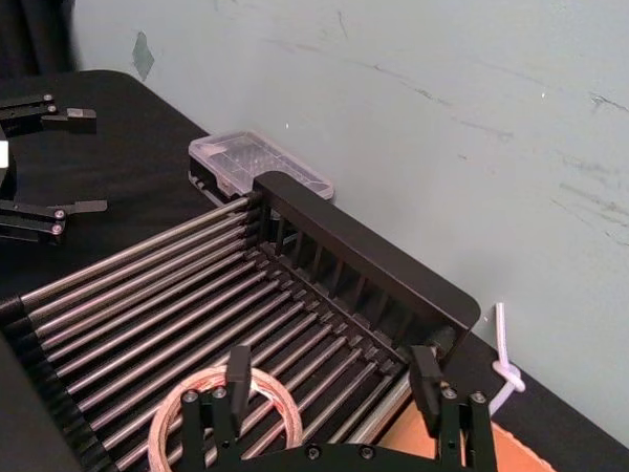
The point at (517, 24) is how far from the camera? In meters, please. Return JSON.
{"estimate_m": 0.276}

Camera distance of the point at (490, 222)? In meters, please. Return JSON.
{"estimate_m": 0.342}

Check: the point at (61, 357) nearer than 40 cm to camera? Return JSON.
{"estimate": true}

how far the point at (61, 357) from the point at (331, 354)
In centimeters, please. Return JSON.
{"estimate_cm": 19.4}

